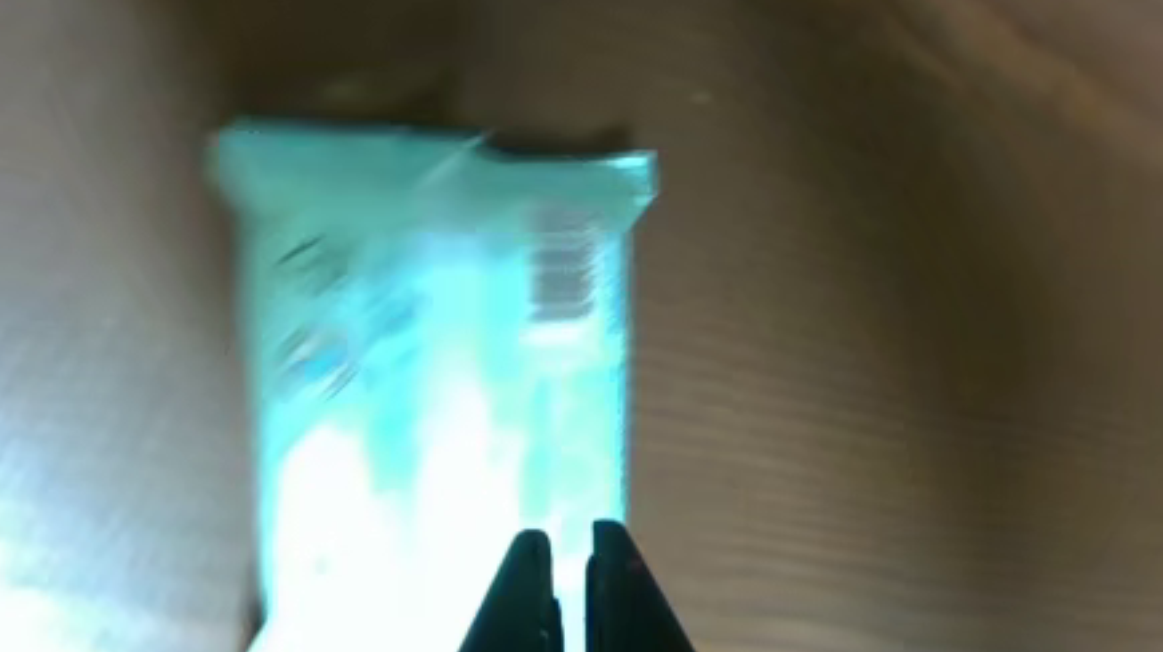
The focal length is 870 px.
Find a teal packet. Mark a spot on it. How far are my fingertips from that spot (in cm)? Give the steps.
Where the fingertips would meet: pixel (551, 601), depth ~ 9.5 cm
Teal packet: pixel (429, 367), depth ~ 17.7 cm
Ahead = object depth - fingertip depth = 17.7 - 9.5 = 8.2 cm
Right of the fingertips ~ -2.5 cm
Down from the fingertips ~ -1.8 cm
Total distance = sqrt(ahead**2 + right**2 + down**2) = sqrt(8.2**2 + (-2.5)**2 + (-1.8)**2) = 8.8 cm
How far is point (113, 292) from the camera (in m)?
0.158
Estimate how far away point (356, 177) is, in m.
0.170
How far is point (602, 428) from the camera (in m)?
0.198
